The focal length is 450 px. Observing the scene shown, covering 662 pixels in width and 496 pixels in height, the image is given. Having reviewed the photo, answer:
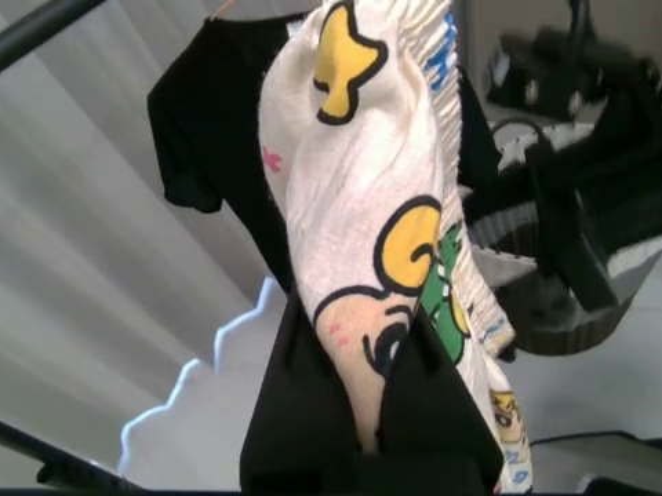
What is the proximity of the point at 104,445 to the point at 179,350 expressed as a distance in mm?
353

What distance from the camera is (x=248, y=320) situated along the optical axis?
153.7cm

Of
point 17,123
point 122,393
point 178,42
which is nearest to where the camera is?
point 17,123

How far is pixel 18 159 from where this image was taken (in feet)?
2.977

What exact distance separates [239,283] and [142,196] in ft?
1.515

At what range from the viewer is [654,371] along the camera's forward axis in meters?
1.052

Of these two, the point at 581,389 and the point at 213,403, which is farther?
the point at 213,403

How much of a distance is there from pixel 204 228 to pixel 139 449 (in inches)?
28.33

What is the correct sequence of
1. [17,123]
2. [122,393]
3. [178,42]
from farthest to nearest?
[122,393]
[178,42]
[17,123]

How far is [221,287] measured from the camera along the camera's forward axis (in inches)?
56.09

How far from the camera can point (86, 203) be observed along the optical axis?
40.87 inches

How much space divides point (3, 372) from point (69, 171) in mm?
524

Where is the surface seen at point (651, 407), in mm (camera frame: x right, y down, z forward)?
(700, 349, 1012)

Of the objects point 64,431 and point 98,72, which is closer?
point 98,72

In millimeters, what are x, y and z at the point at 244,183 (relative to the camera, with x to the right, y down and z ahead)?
(-143, -106, 737)

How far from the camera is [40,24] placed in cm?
40.7

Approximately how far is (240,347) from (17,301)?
0.676 metres

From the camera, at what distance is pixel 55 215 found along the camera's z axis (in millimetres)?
999

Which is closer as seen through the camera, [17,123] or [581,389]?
[17,123]

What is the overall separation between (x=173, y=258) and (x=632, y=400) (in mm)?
1192

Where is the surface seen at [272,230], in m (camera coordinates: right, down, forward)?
(-0.106, -0.031, 0.808)

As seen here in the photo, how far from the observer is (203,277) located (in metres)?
1.364

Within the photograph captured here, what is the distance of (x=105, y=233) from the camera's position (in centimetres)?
110.0
